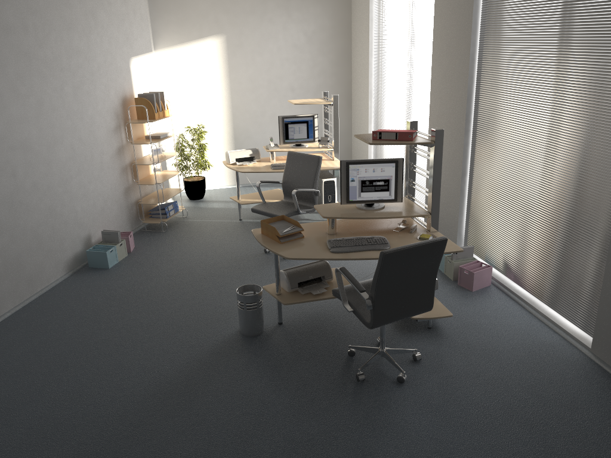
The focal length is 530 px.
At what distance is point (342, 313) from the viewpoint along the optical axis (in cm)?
459

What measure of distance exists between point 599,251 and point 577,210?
0.35 m

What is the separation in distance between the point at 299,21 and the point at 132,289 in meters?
4.95

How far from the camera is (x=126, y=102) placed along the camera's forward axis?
6420 mm

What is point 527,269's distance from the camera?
4.63 metres

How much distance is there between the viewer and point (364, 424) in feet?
10.7

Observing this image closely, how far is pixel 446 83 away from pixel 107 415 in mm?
4406

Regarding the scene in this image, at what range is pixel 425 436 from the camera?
10.4 feet

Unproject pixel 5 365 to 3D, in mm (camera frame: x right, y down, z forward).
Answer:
(-2273, 1036, 4004)

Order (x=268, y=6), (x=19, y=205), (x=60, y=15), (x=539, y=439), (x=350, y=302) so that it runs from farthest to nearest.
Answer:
(x=268, y=6) → (x=60, y=15) → (x=19, y=205) → (x=350, y=302) → (x=539, y=439)

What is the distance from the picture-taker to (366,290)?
3788 millimetres

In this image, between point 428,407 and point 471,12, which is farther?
point 471,12

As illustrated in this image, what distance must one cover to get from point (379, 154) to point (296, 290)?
4.00 meters

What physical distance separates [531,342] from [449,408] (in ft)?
3.61

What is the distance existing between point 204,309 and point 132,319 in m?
0.62

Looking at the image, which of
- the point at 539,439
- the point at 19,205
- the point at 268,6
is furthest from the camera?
the point at 268,6

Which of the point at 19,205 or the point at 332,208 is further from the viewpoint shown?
the point at 19,205

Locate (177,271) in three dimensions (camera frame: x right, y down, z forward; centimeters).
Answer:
(-134, 44, 554)

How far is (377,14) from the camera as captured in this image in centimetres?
745

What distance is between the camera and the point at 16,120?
15.6 ft

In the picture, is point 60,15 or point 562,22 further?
point 60,15

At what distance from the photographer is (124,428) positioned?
3312 millimetres

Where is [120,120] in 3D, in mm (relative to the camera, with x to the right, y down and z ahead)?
(-2208, -1291, 6306)
